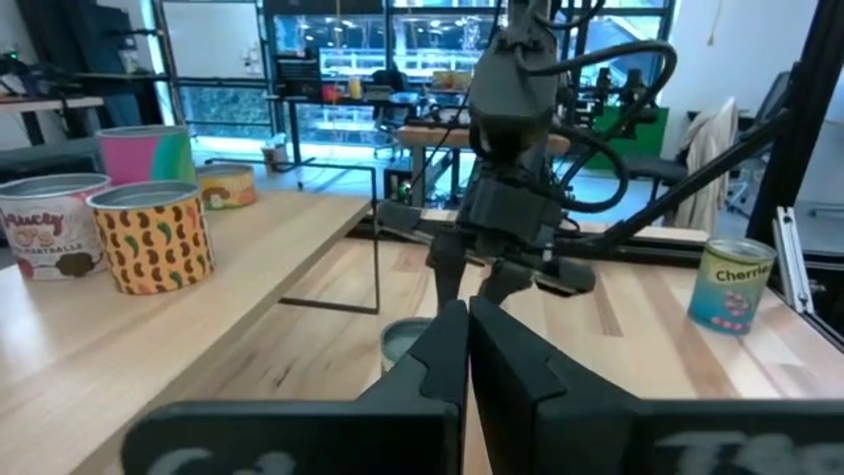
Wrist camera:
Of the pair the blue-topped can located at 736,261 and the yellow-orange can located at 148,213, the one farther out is the blue-topped can.
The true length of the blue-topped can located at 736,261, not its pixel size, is 0.109 m.
